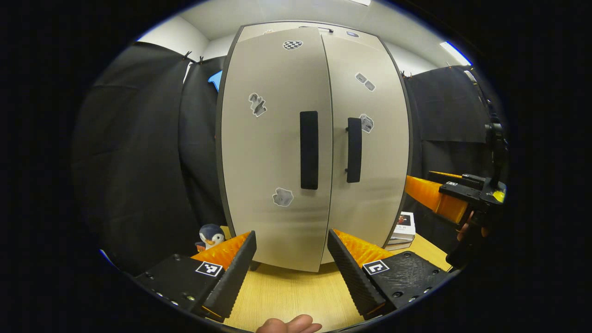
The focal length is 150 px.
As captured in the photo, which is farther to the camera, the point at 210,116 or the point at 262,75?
the point at 210,116

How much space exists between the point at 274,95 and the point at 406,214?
74.2 cm

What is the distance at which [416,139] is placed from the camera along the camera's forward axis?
70.5 cm

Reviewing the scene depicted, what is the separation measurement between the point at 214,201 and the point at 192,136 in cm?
40.4

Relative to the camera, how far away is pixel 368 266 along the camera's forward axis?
0.205 feet

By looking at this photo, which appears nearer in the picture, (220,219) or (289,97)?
(289,97)

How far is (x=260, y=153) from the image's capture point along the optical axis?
0.23 meters

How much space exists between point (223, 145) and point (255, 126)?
0.248ft

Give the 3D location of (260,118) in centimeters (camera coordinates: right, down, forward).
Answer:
(-5.6, -9.3, 22.2)

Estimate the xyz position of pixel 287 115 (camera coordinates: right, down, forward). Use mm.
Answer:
(-12, -92, 214)

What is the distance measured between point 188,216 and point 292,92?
0.81 metres

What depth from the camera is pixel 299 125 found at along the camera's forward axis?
0.699 ft

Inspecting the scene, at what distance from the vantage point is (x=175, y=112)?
1.653ft

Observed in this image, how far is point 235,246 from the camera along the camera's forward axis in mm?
101

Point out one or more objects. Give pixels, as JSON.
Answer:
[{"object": "tall pale grey cabinet", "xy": [277, 152]}, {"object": "light wooden table", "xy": [286, 296]}]

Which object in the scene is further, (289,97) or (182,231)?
(182,231)

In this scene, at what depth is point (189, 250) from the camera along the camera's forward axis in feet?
1.75

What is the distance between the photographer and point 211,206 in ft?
2.28
